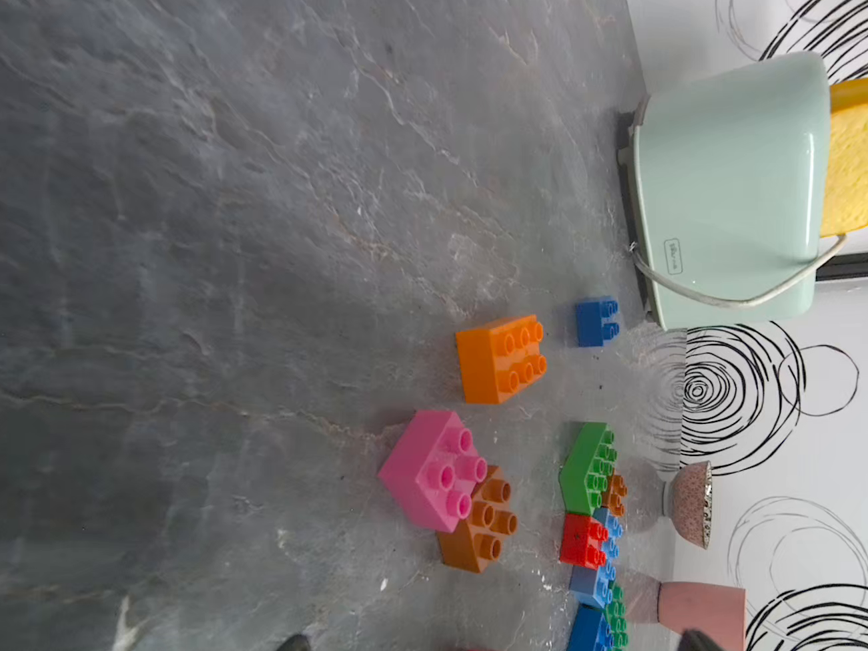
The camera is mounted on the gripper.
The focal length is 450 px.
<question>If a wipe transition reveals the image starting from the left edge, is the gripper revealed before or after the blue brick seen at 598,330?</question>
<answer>before</answer>
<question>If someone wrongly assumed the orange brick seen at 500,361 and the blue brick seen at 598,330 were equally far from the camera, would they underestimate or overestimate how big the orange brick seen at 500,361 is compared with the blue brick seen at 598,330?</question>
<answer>overestimate</answer>
